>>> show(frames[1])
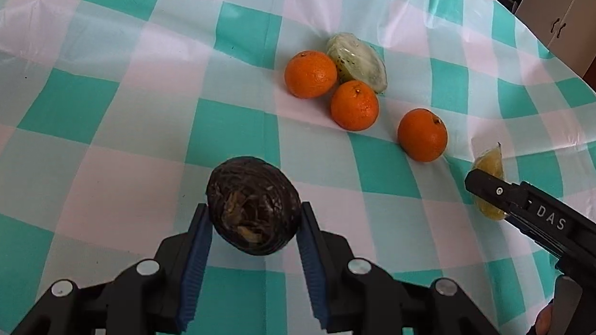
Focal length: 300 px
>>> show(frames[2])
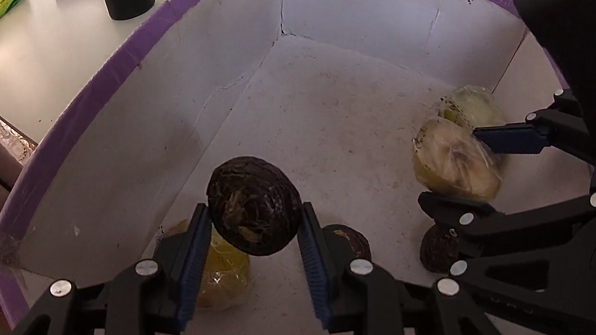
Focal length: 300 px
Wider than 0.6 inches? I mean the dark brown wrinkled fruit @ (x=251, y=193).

Yes

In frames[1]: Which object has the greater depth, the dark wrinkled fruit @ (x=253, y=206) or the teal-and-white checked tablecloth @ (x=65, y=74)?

The teal-and-white checked tablecloth

